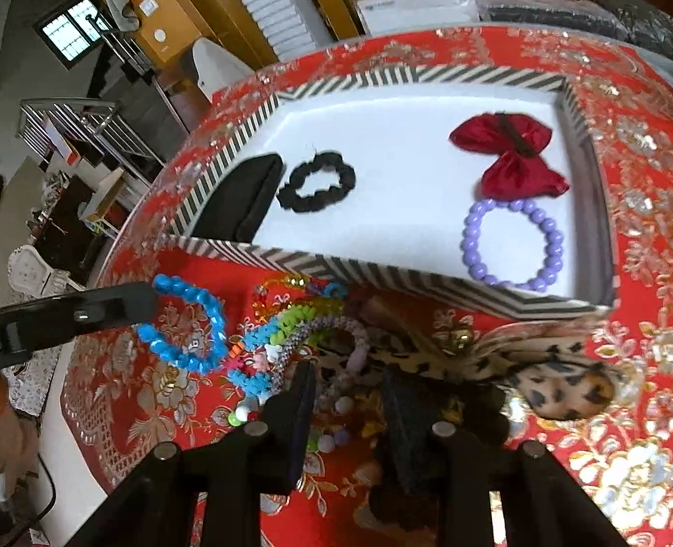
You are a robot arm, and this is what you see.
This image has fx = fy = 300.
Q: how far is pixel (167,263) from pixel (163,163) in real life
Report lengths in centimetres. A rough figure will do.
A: Close to 225 centimetres.
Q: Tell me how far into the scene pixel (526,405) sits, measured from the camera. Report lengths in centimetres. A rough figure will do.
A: Pixel (526,405) sits about 11 centimetres away.
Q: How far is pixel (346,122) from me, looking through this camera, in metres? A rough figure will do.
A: Roughly 0.29 metres from the viewpoint.
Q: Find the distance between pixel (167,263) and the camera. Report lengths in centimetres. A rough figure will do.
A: It's 30 centimetres away.
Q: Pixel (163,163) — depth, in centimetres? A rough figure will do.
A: It's roughly 200 centimetres from the lens.
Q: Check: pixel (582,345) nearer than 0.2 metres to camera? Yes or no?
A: Yes
